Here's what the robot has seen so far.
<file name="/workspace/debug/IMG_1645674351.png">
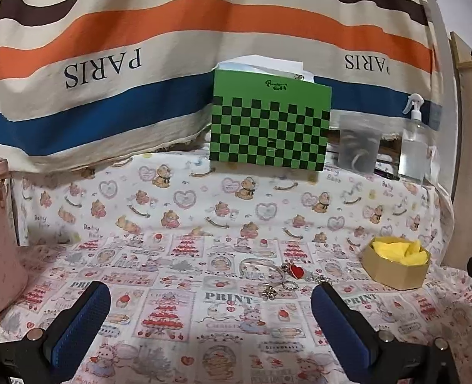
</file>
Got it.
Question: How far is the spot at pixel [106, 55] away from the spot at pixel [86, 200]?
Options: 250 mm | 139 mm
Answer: 250 mm

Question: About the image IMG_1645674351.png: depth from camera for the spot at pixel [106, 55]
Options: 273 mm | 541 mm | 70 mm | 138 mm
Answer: 273 mm

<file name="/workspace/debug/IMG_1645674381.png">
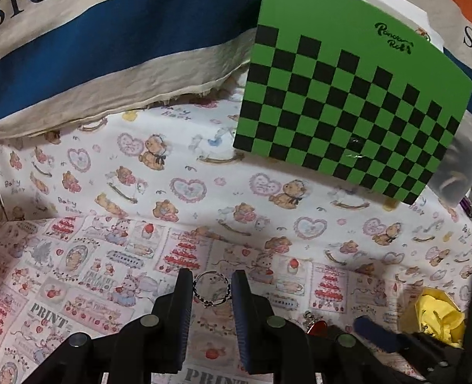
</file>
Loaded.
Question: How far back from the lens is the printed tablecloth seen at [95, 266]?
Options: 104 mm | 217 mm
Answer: 217 mm

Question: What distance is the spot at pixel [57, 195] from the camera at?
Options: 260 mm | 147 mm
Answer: 260 mm

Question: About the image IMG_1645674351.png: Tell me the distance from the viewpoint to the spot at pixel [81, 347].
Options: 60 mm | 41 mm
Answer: 60 mm

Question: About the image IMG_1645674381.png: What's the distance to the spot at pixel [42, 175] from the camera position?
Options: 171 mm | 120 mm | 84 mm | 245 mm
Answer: 245 mm

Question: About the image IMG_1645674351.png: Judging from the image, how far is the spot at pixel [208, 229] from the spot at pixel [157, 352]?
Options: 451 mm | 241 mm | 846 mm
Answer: 241 mm

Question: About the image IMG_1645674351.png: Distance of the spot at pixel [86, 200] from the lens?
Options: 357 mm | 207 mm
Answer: 357 mm

